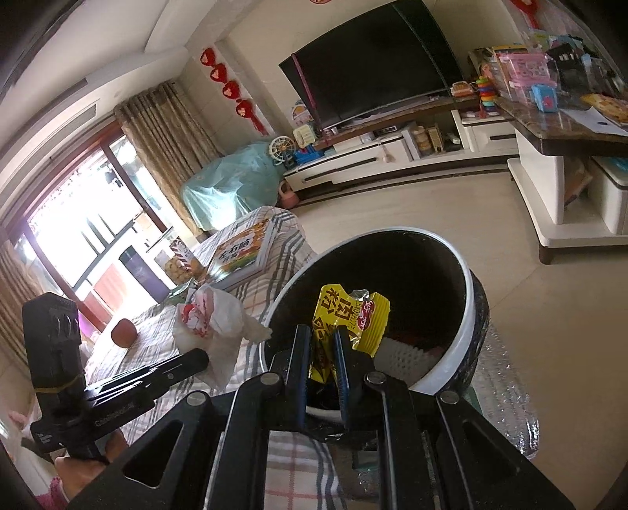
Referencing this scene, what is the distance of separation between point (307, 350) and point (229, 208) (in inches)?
84.02

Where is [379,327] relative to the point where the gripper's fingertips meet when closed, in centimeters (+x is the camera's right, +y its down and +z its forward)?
(3.4, -0.3, 0.4)

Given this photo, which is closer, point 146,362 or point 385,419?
point 385,419

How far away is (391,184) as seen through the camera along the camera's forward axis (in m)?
1.584

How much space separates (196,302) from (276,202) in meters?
2.039

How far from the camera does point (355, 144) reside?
5.162 ft

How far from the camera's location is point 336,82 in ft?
4.416

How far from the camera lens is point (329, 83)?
1.371m

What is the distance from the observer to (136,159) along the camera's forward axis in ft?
7.457

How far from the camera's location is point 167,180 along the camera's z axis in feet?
7.023

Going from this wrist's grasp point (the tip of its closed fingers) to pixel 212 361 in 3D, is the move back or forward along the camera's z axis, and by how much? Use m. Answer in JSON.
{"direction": "forward", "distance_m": 0.038}

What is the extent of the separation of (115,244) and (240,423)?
4169mm

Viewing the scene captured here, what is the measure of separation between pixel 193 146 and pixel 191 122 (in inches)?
13.90

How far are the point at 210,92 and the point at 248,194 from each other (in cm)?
158.8

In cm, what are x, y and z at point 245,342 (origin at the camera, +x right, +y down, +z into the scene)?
(-8.3, 8.3, 25.7)

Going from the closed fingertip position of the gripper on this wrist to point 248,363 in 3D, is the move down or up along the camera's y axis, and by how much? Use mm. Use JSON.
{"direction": "down", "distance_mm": 61}

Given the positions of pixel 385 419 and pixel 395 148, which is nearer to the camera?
pixel 385 419

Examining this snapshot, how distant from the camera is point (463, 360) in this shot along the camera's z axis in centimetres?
13.1

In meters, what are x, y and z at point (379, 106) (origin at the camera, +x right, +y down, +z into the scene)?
(0.421, -1.134, 1.364)

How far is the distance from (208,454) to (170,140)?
3048 mm

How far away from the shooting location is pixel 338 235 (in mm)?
1450

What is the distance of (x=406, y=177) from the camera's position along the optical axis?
4.940 ft

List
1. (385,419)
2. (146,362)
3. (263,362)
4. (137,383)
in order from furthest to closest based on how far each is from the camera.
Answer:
(146,362) > (263,362) > (137,383) > (385,419)

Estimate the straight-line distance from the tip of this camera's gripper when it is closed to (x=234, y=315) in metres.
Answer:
0.068

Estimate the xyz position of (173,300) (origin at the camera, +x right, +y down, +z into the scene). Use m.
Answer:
(-0.311, 0.067, 0.449)

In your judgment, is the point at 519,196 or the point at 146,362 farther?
the point at 519,196

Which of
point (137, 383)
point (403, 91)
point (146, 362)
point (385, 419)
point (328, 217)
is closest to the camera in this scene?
point (385, 419)
